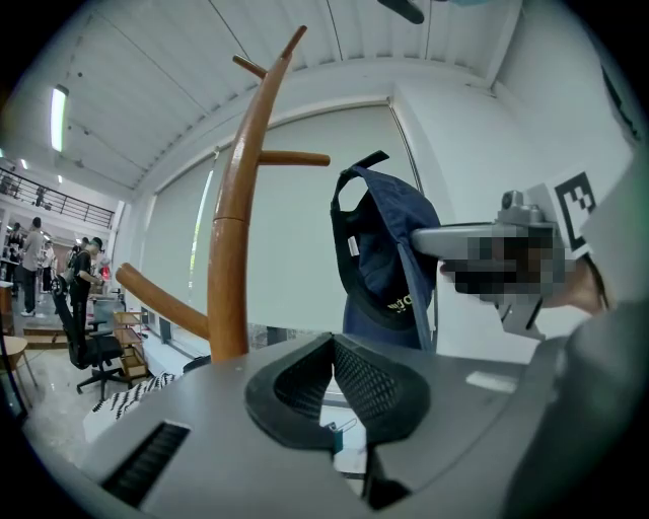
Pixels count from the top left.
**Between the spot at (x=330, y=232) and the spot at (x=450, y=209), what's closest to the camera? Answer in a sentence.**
The spot at (x=450, y=209) is in front.

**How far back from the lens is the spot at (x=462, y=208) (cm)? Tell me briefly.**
Depth: 47.9 cm.

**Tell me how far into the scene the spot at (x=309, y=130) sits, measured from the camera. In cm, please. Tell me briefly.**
Estimated at 100.2 cm.

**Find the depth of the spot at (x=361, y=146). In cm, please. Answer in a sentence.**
Its depth is about 87.4 cm.

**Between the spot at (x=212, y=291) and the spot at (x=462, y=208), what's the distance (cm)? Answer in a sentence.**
The distance is about 77.4 cm.

